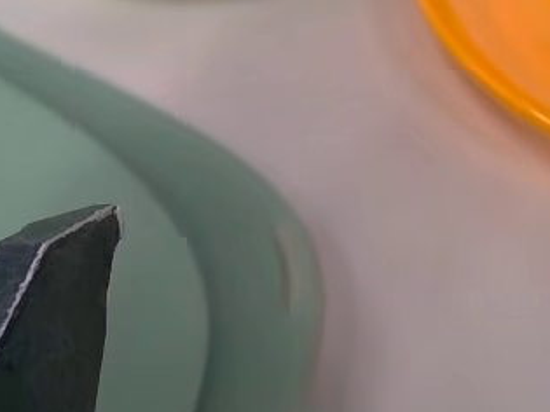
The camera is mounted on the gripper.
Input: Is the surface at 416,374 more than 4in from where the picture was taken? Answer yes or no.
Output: yes
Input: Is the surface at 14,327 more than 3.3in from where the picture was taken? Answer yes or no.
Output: no
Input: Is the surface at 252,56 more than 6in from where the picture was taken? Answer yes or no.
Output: yes
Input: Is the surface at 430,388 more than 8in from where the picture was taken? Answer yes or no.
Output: no
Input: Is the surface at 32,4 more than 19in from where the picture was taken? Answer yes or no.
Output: no
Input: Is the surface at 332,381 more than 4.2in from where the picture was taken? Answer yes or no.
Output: yes
